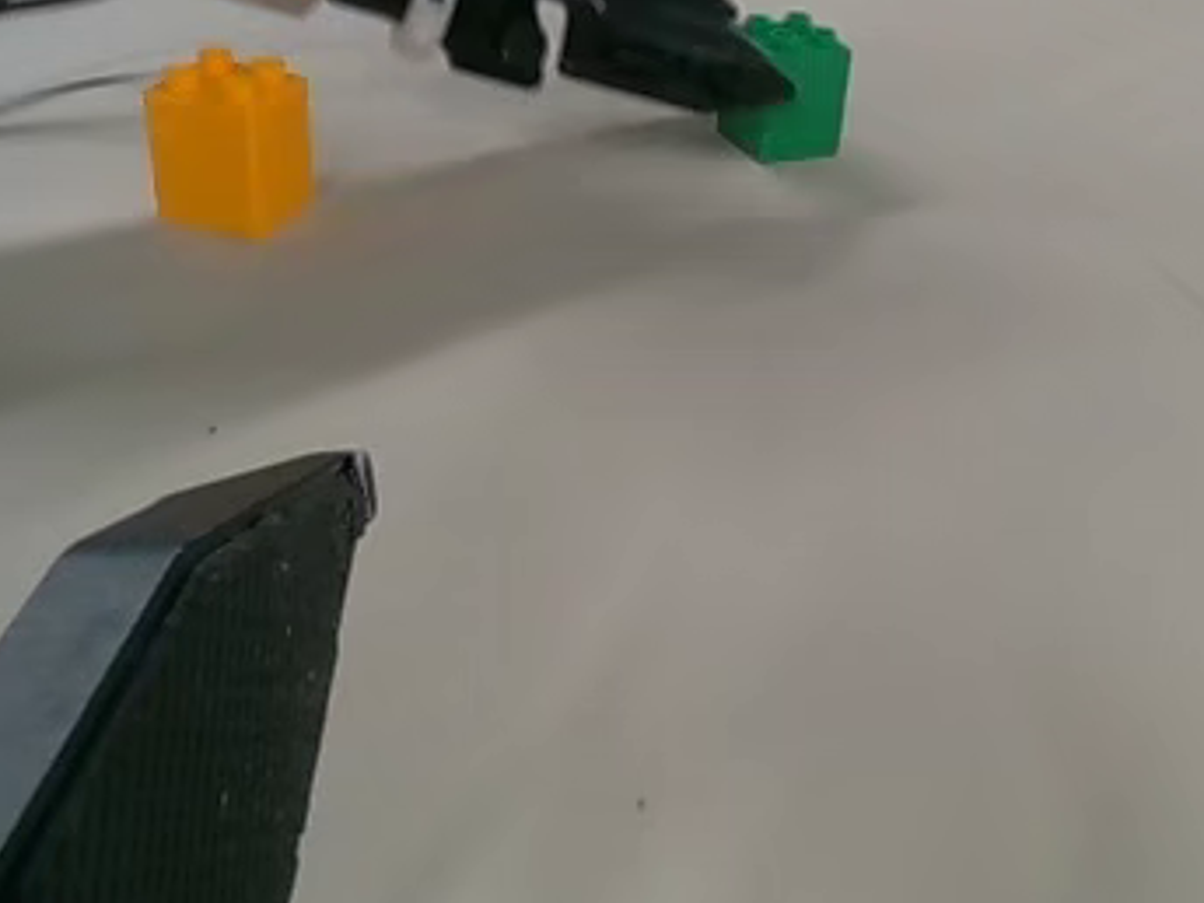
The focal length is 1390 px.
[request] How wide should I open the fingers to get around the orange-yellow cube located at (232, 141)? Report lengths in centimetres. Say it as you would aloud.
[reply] four centimetres
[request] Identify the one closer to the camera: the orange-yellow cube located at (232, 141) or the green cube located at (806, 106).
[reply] the orange-yellow cube
